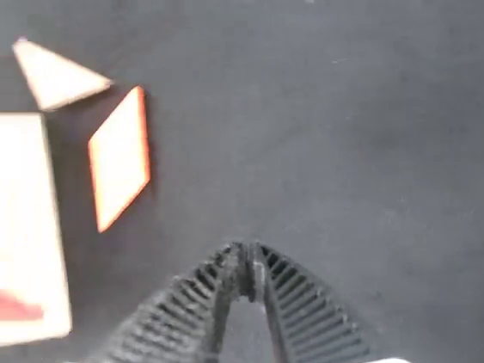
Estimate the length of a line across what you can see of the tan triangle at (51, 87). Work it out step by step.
Real size ~ 3.0 cm
Edges: (40, 110), (65, 58)
Size in pixels = sqrt((65 - 40)**2 + (110 - 58)**2) = 58 px
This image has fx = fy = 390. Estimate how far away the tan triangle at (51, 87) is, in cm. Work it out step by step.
Distance from the camera = focal length * real size / size in pixels = 390 * 3.0 / 58 = 20.2 cm
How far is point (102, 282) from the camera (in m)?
0.218
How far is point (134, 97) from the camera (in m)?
0.198
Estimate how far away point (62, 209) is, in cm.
21.3
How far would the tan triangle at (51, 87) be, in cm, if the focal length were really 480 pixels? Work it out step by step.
Distance from the camera = focal length * real size / size in pixels = 480 * 3.0 / 58 = 24.8 cm
